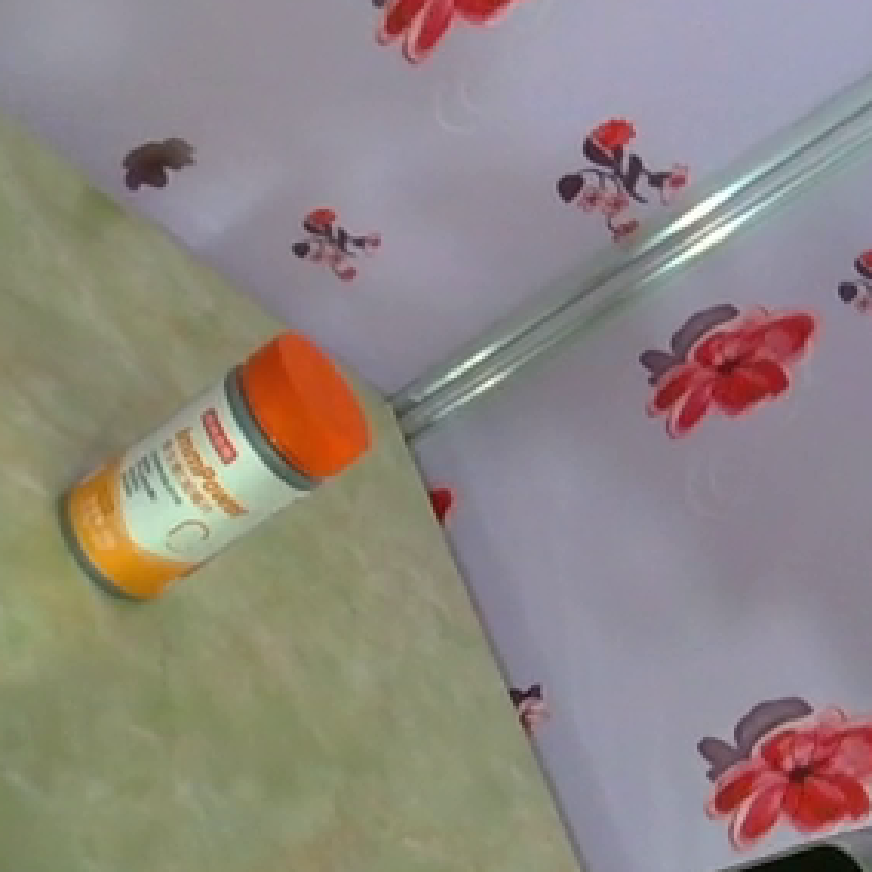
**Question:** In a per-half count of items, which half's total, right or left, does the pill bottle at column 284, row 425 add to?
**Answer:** left

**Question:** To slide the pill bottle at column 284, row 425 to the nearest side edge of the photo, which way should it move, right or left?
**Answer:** left

